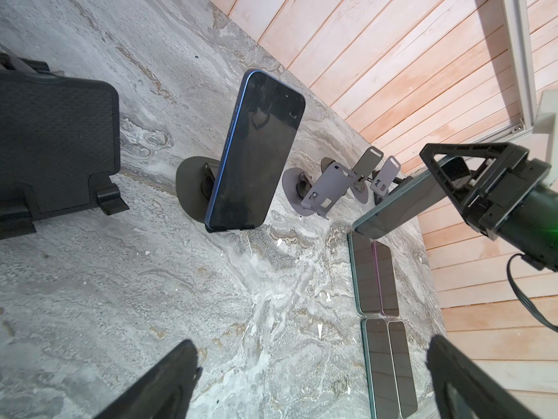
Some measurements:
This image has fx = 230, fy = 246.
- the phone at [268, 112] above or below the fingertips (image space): above
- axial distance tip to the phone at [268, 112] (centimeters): 16.2
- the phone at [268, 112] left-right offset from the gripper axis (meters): left: 0.039
